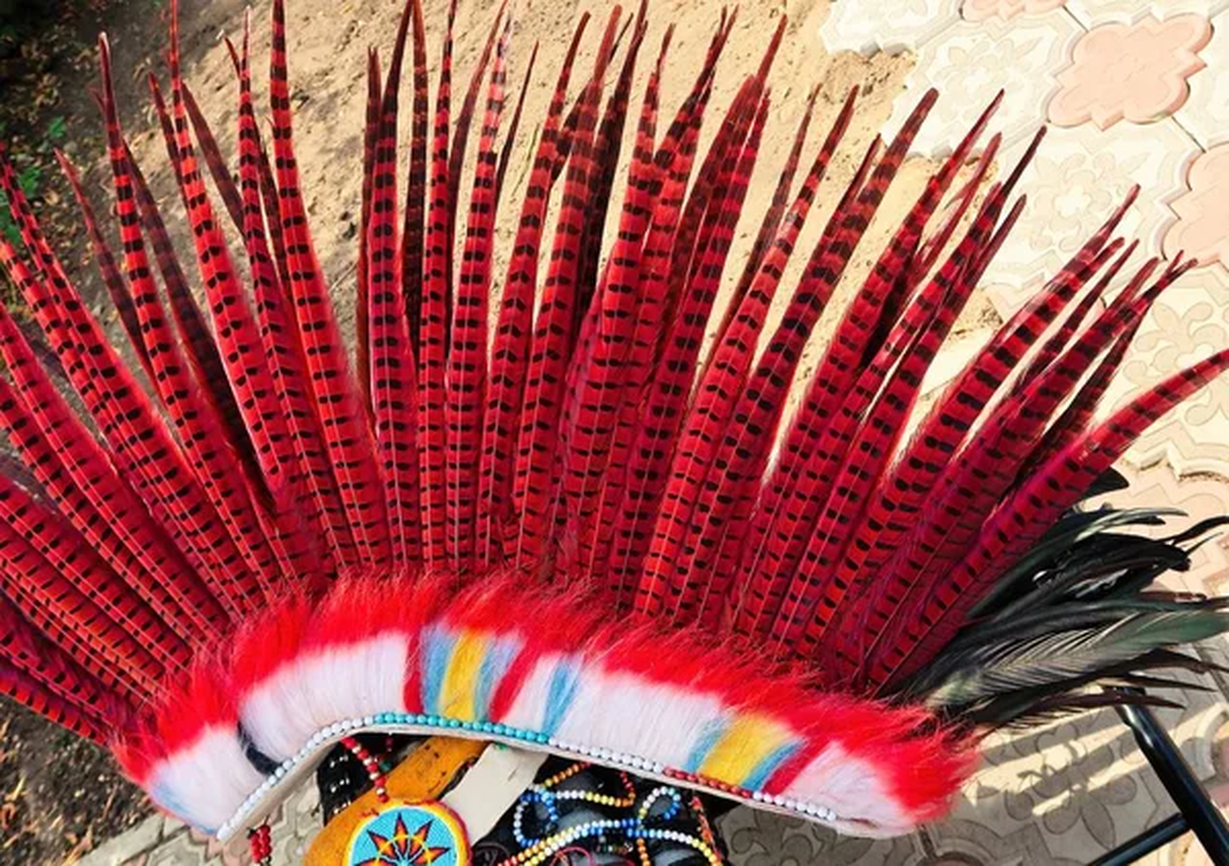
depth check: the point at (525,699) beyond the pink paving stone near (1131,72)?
no
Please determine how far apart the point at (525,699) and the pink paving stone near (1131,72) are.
I'd say 1.23 m.
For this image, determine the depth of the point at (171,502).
Looks like 1.34 m.
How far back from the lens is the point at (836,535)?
Roughly 1.30 m.
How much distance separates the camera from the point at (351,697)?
1.33 m or so.
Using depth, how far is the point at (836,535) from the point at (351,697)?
They're about 0.39 m apart.
